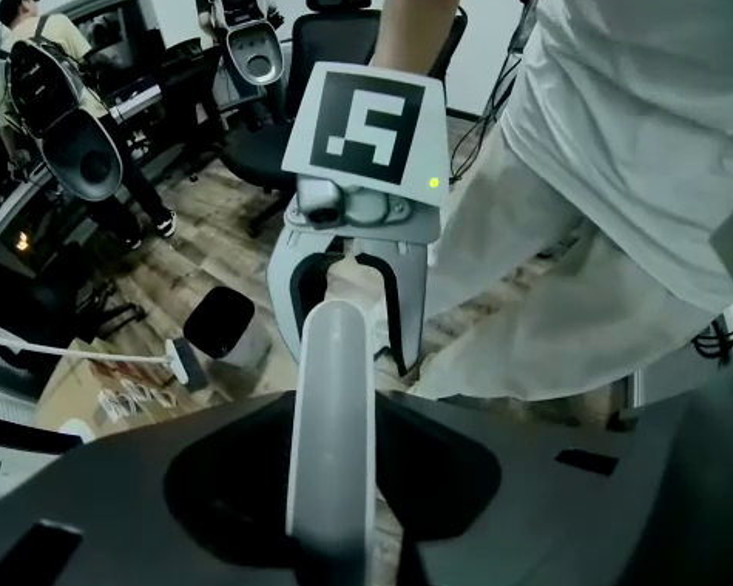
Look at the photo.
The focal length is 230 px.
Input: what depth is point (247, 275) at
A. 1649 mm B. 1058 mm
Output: B. 1058 mm
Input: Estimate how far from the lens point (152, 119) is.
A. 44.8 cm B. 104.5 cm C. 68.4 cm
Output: B. 104.5 cm
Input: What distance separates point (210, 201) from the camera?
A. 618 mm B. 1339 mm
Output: B. 1339 mm
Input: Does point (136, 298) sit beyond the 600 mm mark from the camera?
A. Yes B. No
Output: A. Yes
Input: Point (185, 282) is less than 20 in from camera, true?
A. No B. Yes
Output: A. No
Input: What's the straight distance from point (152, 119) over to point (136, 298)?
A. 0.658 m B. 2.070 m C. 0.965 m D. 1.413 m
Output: D. 1.413 m
